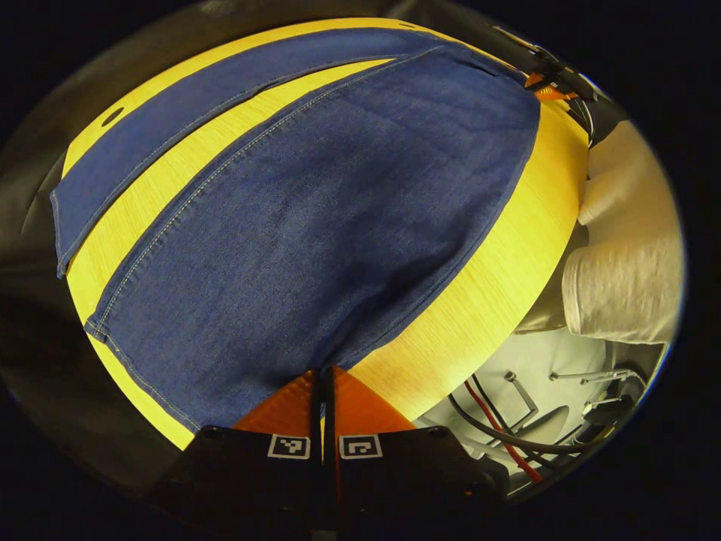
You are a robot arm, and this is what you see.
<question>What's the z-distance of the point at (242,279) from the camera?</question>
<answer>Roughly 5.2 in from the viewpoint.</answer>
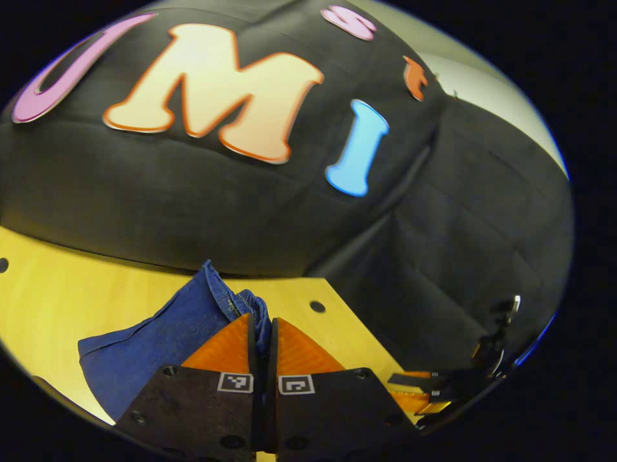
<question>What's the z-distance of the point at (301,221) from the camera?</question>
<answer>Roughly 17.7 in from the viewpoint.</answer>
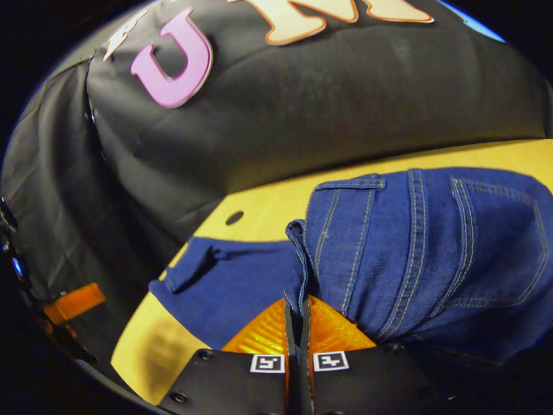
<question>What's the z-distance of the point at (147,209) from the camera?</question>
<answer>Roughly 26.1 in from the viewpoint.</answer>
